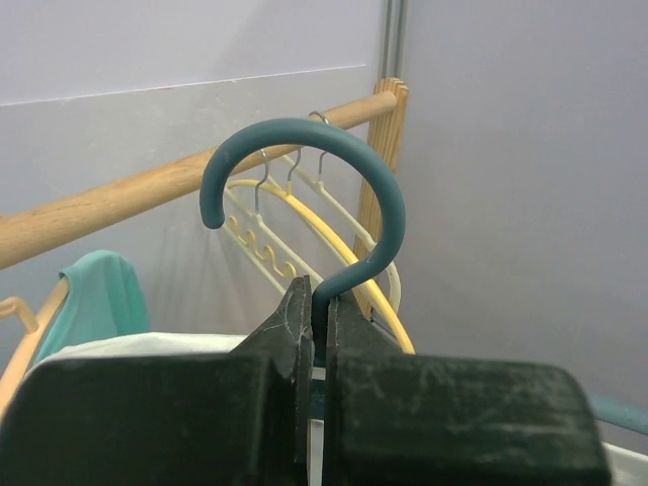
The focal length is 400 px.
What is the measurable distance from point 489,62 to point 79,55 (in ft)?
1.806

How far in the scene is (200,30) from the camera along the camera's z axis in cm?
51.0

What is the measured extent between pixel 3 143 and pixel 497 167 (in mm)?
666

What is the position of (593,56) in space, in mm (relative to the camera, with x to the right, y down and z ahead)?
(339, -238, 494)

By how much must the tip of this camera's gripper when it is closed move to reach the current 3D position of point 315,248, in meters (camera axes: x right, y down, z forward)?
(-0.016, -0.009, 0.677)

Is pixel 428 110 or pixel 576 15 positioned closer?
pixel 576 15

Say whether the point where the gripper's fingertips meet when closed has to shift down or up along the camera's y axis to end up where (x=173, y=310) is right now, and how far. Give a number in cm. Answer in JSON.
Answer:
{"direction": "down", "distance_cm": 9.4}

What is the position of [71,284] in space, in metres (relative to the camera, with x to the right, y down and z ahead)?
(-0.194, 0.030, 0.302)

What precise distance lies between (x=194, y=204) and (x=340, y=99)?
31.2 centimetres

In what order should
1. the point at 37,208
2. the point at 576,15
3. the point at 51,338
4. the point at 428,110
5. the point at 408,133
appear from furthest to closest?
the point at 408,133 → the point at 428,110 → the point at 576,15 → the point at 51,338 → the point at 37,208

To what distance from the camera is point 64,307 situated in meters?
0.291

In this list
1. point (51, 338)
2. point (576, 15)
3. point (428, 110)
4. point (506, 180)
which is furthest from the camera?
point (428, 110)

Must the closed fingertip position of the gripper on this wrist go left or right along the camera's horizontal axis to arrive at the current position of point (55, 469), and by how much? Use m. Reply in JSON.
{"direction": "left", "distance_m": 0.017}

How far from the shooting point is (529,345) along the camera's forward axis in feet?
2.291

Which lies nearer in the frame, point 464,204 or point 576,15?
point 576,15

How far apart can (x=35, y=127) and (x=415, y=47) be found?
0.580 m

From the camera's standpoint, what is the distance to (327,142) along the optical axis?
95mm

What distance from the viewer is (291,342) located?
0.087 metres

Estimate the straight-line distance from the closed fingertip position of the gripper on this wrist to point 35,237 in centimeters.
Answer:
19.2

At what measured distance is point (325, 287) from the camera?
4.88 inches

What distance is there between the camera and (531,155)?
59.2 cm

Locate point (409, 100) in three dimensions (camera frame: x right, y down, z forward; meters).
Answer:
(0.157, -0.266, 0.729)

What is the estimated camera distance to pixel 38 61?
42.0 centimetres

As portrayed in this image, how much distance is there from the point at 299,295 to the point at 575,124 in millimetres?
566

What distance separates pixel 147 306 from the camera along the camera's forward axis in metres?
0.632

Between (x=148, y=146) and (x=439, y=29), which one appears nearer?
(x=148, y=146)

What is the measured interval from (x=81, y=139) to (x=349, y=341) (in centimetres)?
50.9
